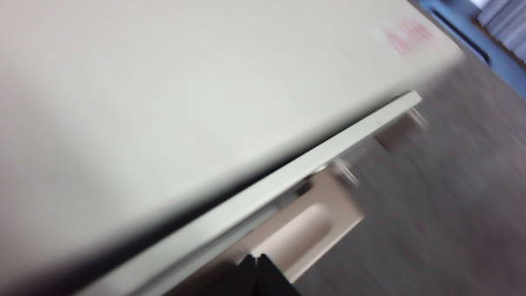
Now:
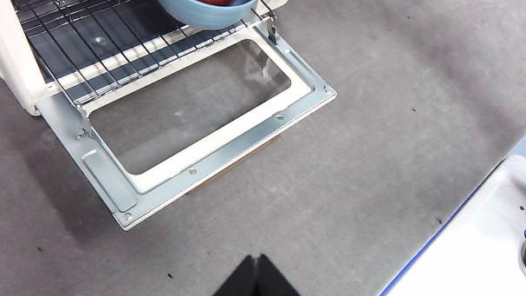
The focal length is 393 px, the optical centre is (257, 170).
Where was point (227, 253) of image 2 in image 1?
out of view
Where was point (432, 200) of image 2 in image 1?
out of view
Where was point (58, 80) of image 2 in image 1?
out of view
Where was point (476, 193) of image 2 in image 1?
out of view
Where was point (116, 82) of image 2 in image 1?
out of view
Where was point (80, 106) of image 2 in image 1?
out of view
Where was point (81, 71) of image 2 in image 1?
out of view
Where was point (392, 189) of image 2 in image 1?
out of view
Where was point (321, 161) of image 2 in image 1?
out of view
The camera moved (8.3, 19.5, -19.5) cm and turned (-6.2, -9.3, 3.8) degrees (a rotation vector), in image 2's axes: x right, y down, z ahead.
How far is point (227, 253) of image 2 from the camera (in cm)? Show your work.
In image 1: out of view, so can't triangulate
Depth by eye: about 41.1 cm
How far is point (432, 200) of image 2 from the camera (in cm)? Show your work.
In image 1: out of view, so can't triangulate
Depth by eye: about 49.2 cm
